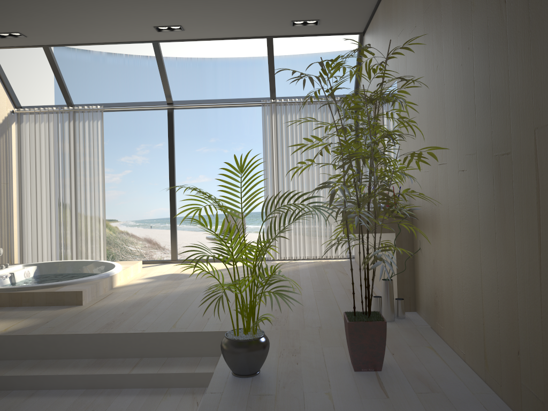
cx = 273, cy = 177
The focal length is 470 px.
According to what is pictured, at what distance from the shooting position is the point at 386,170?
2531mm

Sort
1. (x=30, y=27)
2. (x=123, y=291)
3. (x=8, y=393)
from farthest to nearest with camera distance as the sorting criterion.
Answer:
(x=30, y=27)
(x=123, y=291)
(x=8, y=393)

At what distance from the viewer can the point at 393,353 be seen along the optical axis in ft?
8.94

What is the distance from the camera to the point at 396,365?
8.33 feet

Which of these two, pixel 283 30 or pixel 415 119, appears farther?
pixel 283 30

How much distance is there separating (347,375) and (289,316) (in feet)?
3.81

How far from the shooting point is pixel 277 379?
241 centimetres

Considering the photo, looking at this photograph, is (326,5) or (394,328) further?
(326,5)

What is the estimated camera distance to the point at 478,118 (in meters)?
2.30

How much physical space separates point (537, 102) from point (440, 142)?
113 cm

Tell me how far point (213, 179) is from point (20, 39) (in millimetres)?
11211

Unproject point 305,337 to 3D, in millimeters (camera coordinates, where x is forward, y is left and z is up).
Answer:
(3057, -202, -1035)

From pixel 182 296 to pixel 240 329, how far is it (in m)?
1.85

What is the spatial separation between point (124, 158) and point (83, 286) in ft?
39.3

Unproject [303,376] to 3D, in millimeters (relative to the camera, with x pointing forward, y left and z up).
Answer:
(2435, -150, -1025)

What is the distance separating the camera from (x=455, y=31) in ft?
8.41

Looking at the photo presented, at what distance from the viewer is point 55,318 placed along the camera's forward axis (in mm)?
3705

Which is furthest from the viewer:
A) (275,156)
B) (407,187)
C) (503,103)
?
(275,156)

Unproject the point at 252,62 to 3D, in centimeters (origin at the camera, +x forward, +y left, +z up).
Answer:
(1663, 74, 403)

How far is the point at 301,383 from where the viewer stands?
235 centimetres

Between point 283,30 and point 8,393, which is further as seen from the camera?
point 283,30

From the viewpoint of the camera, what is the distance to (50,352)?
327cm

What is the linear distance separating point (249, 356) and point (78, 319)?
189 centimetres
